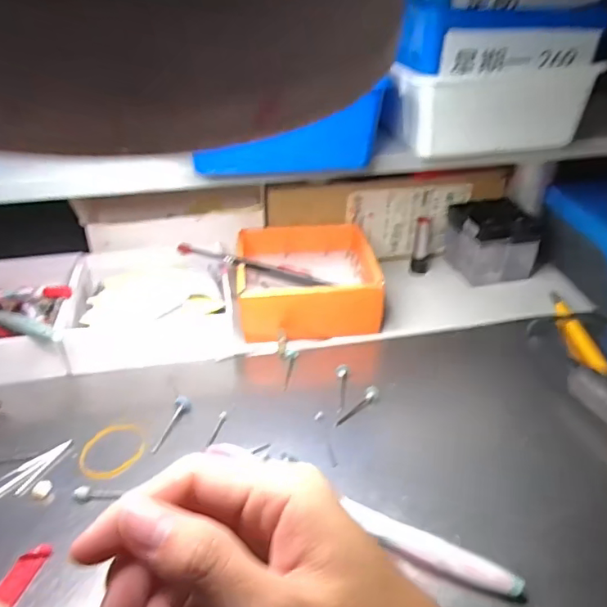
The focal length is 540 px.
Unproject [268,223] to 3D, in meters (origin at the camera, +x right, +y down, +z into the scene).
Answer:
(-0.036, -0.082, 0.551)

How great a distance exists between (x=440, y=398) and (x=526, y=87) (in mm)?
245

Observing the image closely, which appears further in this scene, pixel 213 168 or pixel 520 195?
pixel 520 195

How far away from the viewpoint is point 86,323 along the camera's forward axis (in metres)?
0.457

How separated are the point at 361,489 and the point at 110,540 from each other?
0.630ft

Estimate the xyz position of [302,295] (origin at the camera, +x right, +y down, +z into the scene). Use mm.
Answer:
(-1, -6, 441)

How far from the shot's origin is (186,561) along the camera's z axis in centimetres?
15.3

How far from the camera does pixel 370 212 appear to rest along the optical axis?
541 mm

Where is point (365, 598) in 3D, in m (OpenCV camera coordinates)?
(0.018, 0.086, 0.157)

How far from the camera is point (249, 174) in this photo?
0.410 m

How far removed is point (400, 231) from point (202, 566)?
45.4 centimetres

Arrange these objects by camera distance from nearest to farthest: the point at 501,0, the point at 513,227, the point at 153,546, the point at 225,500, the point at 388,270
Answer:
the point at 153,546, the point at 225,500, the point at 501,0, the point at 513,227, the point at 388,270

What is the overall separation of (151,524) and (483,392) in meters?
0.307

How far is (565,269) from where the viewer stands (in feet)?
1.789

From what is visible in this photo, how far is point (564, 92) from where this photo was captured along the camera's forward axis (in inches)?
16.22

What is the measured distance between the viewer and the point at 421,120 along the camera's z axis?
0.411 m

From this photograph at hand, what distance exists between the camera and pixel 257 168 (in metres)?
0.410

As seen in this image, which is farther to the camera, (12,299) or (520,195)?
(520,195)

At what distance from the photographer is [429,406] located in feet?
1.292

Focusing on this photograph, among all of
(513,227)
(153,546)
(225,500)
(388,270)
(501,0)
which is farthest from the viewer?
(388,270)

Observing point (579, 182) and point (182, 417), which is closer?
point (182, 417)

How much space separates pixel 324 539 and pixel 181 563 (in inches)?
1.70

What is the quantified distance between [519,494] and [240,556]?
24.2 centimetres
